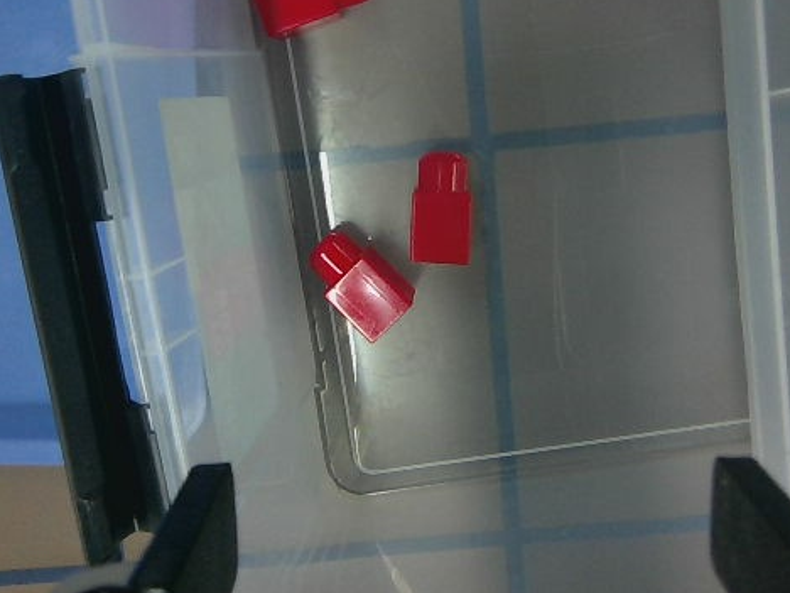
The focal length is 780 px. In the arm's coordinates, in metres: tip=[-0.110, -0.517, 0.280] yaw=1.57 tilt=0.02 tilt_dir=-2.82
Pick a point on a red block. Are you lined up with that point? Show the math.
Red block: at (439, 201)
Where the gripper would land: (439, 263)
Error right in the image ≈ 0.001 m
Error up in the image ≈ 0.031 m
Image right, in the arm's axes = (cos(yaw), sin(yaw)) = (cos(1.57), sin(1.57)) = (0.001, 1.000)
Image up, in the arm's axes = (-sin(yaw), cos(yaw)) = (-1.000, 0.001)
Move = error right * image right + error up * image up = 0.001 * (0.001, 1.000) + 0.031 * (-1.000, 0.001) = (-0.031, 0.001) m
New position = tip + move = (-0.110, -0.517) + (-0.031, 0.001) = (-0.141, -0.516) m
Distance to move = sqrt((-0.031)^2 + 0.001^2) = 0.031 m
Lined up (within 0.02 m)? 0.031 >= 0.02, so no
